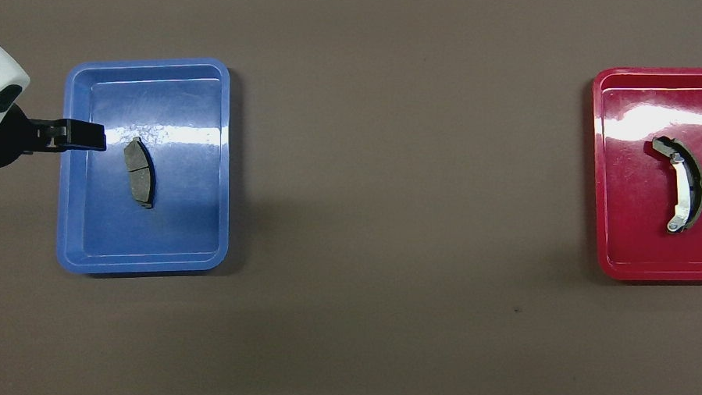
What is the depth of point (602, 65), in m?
0.879
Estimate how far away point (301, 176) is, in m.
0.860
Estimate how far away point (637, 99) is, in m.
0.875
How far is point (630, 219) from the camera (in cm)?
84.7
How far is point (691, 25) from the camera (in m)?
0.886
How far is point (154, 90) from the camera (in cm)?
87.6
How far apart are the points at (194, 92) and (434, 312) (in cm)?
52.7
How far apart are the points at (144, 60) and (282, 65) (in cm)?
22.5
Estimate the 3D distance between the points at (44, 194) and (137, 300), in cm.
22.7
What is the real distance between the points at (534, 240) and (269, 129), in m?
0.465
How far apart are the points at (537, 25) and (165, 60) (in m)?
0.614
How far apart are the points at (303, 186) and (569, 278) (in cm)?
44.7
